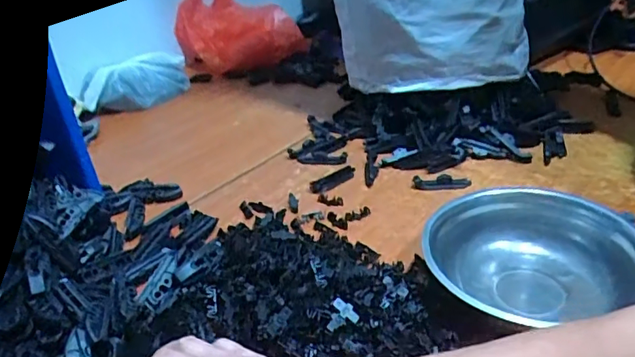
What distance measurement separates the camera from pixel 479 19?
771 mm

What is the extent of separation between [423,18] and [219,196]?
1.305ft

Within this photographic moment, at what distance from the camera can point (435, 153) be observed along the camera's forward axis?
2.489 ft

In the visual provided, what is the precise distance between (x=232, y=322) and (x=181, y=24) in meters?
0.92

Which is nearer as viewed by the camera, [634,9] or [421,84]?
[421,84]

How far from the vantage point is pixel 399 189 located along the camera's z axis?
0.72 metres

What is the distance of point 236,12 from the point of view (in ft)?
4.25

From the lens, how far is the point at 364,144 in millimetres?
826

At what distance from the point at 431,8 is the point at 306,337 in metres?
0.54

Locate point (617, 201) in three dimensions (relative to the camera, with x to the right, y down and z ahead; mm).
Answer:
(375, 29, 656)

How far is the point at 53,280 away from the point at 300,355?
0.833ft

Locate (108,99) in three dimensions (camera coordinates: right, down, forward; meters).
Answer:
(-0.417, -0.158, 1.049)

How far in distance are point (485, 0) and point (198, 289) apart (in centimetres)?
58.3

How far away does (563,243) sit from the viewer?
0.56 metres

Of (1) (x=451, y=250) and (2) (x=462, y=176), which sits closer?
(1) (x=451, y=250)

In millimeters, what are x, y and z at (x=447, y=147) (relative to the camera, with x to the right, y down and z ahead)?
(188, -45, 764)

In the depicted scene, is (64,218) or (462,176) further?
(462,176)

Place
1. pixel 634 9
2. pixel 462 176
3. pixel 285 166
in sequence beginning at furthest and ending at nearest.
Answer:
pixel 634 9 → pixel 285 166 → pixel 462 176

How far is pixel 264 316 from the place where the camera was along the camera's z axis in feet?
1.58

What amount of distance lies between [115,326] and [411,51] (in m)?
0.54

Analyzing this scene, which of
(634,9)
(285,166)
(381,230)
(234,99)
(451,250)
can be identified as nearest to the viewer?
(451,250)

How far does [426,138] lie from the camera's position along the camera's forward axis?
770 mm

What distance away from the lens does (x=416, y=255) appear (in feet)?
1.91
